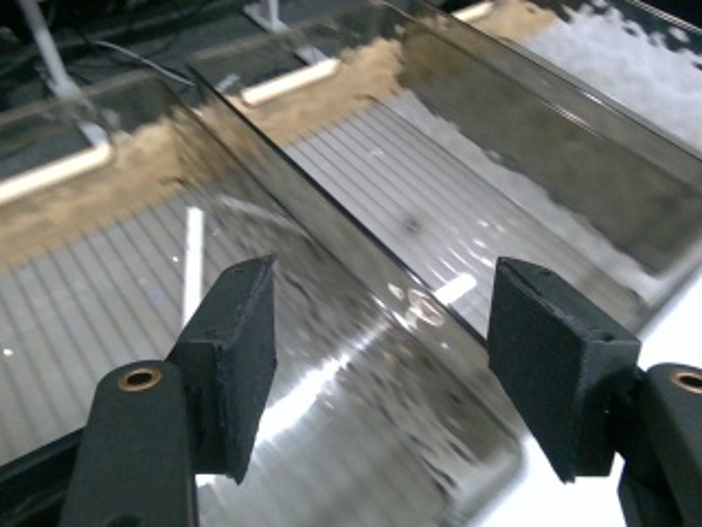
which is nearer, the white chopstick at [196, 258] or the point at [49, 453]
The point at [49, 453] is closer to the camera.

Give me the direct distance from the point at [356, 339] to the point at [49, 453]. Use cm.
Looks like 20.0 centimetres.

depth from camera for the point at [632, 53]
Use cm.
Approximately 39.6 centimetres.

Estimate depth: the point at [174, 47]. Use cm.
158.7 centimetres from the camera.

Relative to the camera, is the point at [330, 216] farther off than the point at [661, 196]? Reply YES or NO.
NO.

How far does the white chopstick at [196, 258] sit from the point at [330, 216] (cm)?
That's roughly 10.4 centimetres.

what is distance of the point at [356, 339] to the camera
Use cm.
Somewhere near 25.5 centimetres.

